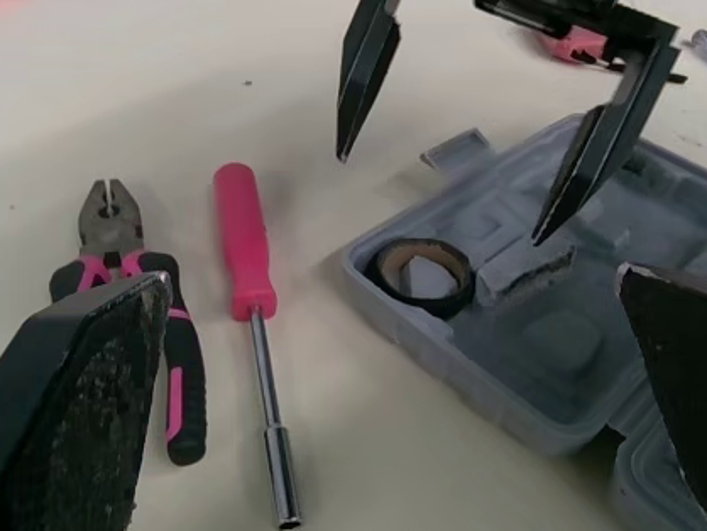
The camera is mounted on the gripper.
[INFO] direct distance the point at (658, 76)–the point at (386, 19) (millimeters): 95
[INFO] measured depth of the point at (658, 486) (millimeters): 202
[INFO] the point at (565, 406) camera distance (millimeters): 235
